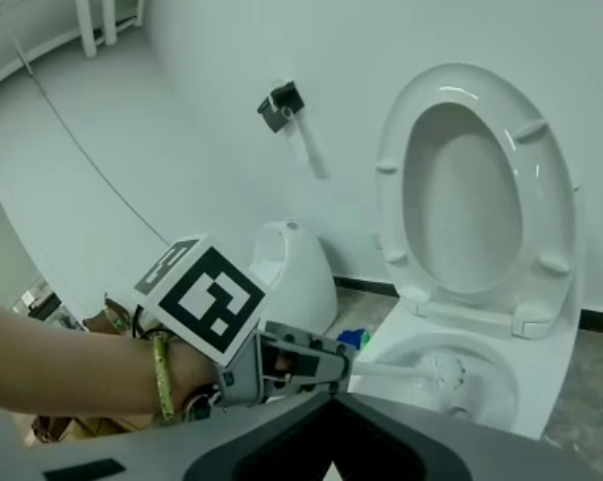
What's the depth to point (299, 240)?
Estimated at 112.2 cm.

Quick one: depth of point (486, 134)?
Maybe 29.9 cm.

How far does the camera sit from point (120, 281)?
The depth is 152.0 cm.

